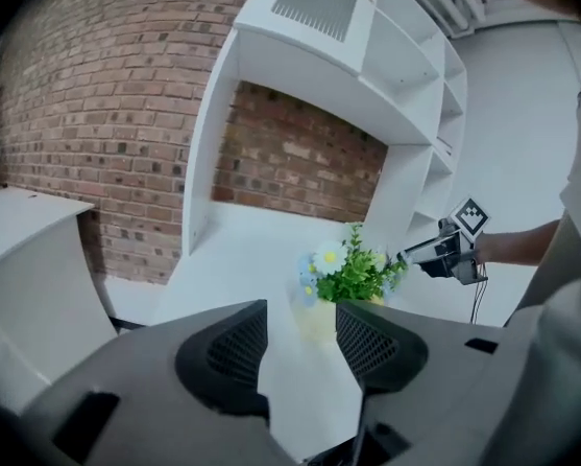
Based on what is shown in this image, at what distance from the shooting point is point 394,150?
572 mm

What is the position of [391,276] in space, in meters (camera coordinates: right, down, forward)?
(0.145, 0.065, 0.200)

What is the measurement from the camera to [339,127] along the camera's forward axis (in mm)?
592

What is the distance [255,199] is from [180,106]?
0.46m

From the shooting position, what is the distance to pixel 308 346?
21.7 centimetres

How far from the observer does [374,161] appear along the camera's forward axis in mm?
705

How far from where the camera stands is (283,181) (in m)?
0.63

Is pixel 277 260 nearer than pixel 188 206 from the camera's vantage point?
No

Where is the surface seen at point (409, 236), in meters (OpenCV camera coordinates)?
(0.648, 0.028, 0.731)

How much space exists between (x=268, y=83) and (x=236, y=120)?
17.8cm

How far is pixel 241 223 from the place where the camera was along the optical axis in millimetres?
567

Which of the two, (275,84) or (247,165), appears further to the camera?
(247,165)

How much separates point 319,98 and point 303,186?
348mm

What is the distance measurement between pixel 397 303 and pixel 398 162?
0.57 meters

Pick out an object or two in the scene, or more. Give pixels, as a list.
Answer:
- flower pot (319, 318)

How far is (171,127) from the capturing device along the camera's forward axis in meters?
0.43

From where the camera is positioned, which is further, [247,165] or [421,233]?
[421,233]

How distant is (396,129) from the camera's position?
1.404 ft
